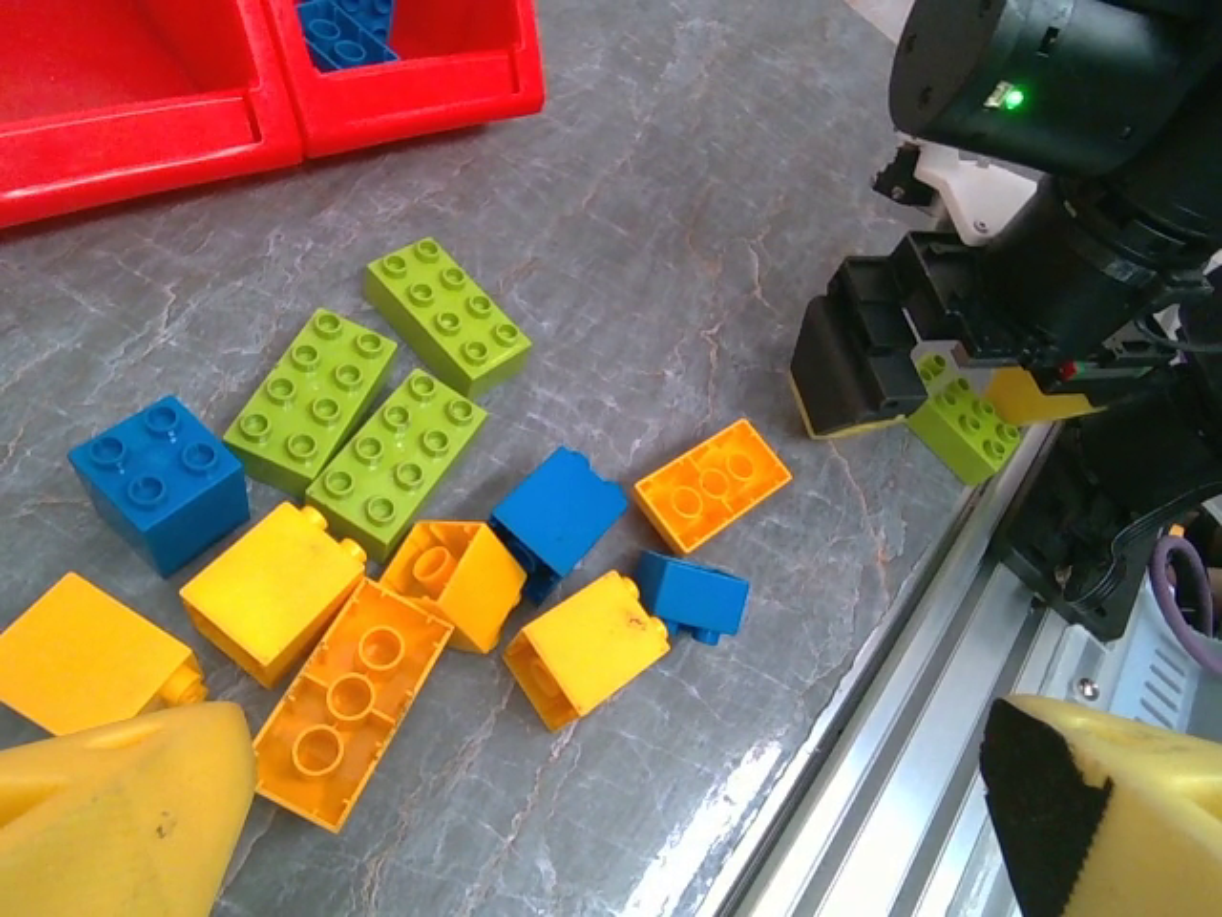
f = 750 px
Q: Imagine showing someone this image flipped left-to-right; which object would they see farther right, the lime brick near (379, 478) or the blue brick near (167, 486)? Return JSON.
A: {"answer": "the blue brick"}
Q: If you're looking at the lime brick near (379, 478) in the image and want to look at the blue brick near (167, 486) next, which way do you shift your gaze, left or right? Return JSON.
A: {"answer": "left"}
